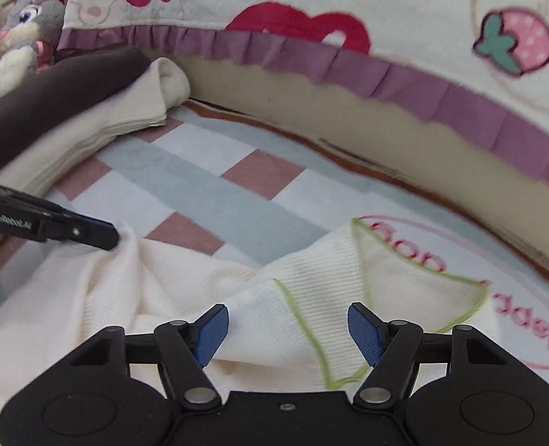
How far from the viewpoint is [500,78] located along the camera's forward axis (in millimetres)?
175

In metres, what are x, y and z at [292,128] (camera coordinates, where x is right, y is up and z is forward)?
(0.023, 0.124, 0.373)

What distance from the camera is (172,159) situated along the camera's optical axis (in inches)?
13.46

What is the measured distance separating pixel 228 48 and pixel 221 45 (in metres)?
0.014

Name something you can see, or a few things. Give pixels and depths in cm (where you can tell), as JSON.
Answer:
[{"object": "plush rabbit", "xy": [29, 19]}, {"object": "cream knit garment", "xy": [323, 261], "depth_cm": 20.0}, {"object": "folded cream cloth", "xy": [140, 102], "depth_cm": 36.1}, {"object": "purple ruffle", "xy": [405, 86], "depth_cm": 24.4}]

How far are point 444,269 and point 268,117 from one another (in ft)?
0.954

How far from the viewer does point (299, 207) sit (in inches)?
11.19

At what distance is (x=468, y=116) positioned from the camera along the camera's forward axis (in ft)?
0.711

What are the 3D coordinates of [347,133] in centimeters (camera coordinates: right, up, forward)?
(8.4, 10.5, 32.6)

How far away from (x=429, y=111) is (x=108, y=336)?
296mm

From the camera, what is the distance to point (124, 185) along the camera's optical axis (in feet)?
1.035

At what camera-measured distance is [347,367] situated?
0.164 meters

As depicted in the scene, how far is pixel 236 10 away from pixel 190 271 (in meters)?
0.310

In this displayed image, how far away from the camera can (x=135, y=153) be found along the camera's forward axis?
35.8 cm

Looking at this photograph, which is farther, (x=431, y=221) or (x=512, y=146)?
(x=431, y=221)

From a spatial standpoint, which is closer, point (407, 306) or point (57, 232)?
point (57, 232)

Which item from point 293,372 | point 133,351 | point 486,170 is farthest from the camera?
point 486,170

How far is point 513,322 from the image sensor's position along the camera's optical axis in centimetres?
18.9
